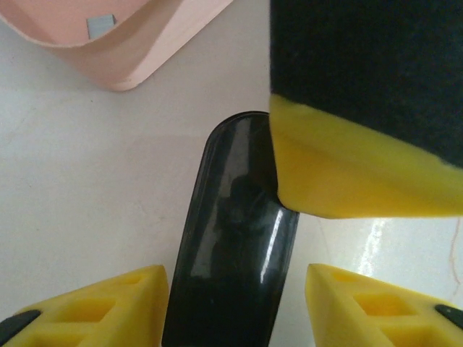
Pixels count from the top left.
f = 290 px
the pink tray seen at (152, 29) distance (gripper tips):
3.7 inches
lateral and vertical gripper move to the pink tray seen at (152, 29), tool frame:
left by 1.2 inches, then up by 2.9 inches
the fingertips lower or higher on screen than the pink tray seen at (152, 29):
lower
